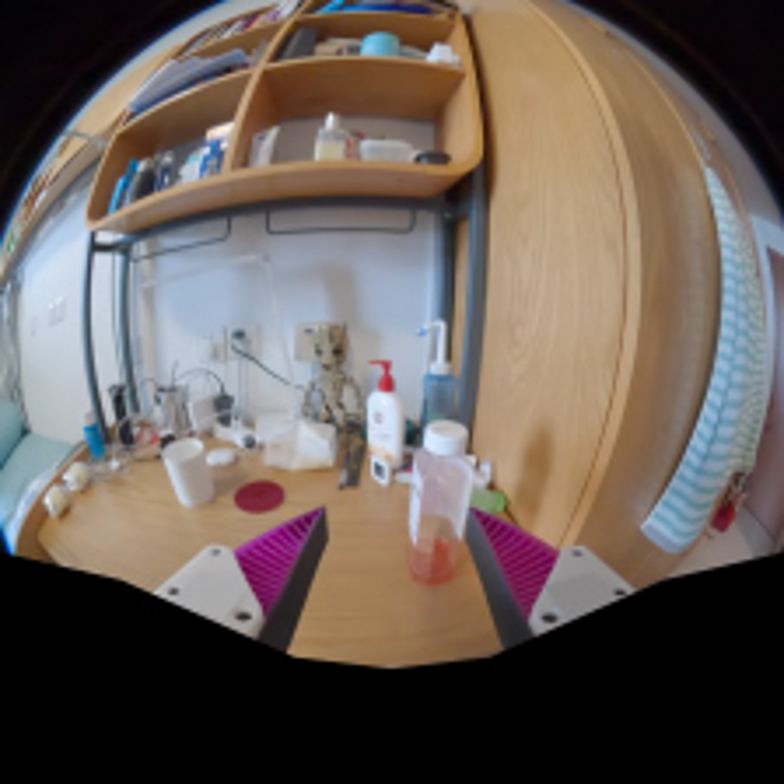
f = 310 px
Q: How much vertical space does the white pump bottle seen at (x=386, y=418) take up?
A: 149 mm
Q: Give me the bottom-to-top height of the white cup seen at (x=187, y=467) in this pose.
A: 89 mm
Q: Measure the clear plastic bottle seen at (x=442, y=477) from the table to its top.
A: 190 mm
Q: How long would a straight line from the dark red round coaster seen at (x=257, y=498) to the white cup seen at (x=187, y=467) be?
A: 125 mm
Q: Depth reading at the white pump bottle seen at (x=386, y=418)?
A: 504 mm
